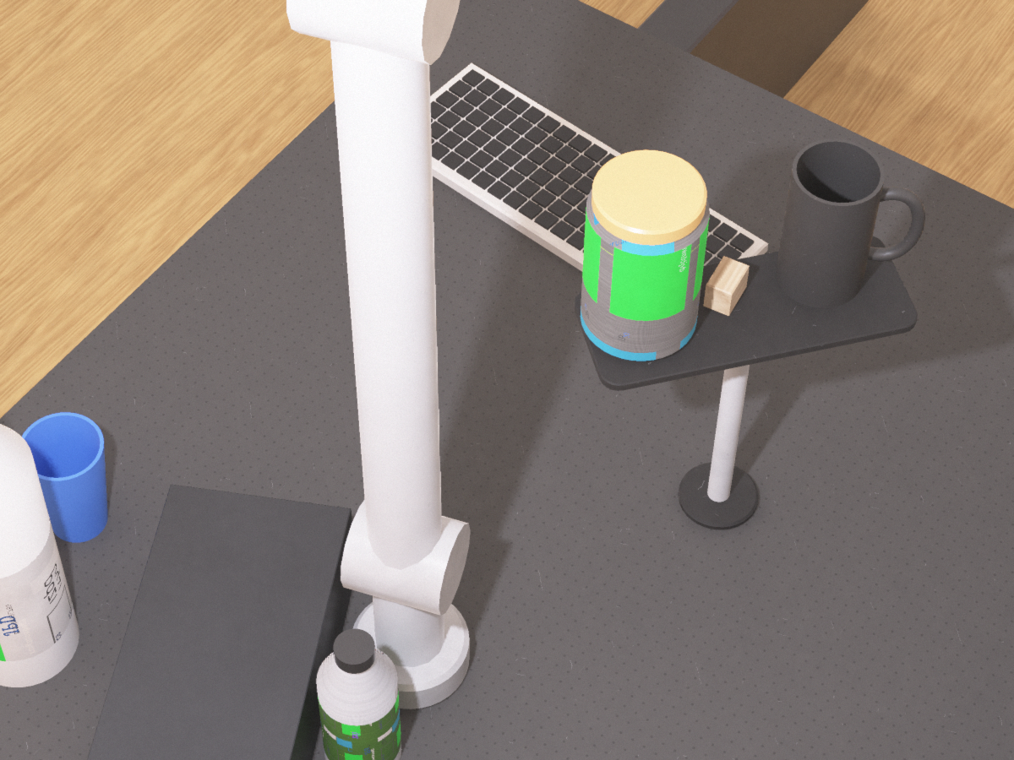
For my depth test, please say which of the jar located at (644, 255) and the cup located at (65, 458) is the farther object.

cup

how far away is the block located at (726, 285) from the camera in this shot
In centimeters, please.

166

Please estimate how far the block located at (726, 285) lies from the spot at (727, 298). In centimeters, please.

1

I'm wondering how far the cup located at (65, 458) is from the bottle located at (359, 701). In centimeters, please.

37

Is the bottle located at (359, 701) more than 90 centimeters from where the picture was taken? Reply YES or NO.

YES

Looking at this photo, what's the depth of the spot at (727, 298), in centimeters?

166

